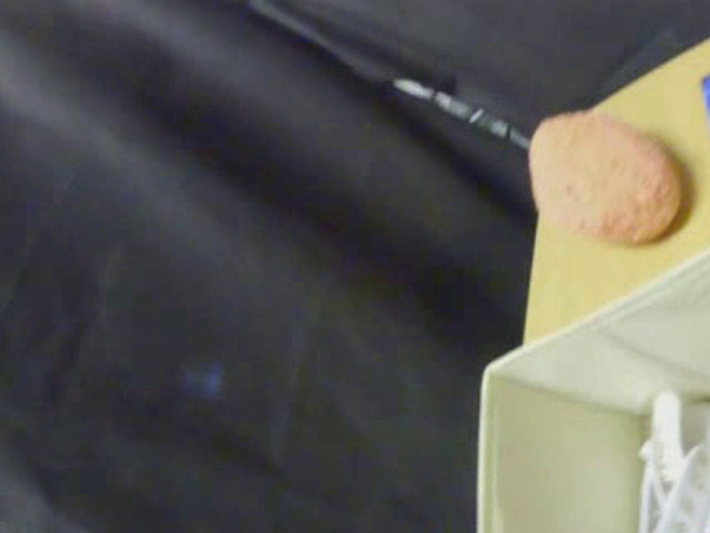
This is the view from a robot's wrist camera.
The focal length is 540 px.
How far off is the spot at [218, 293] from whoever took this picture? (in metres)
0.705 metres.
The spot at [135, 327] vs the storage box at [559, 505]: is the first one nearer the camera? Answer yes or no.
No.
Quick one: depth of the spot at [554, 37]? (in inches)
27.4 inches.
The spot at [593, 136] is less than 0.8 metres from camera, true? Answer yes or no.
Yes.
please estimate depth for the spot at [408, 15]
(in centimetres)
73.9 centimetres.
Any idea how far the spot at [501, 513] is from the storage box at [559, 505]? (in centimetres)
4.5 centimetres.
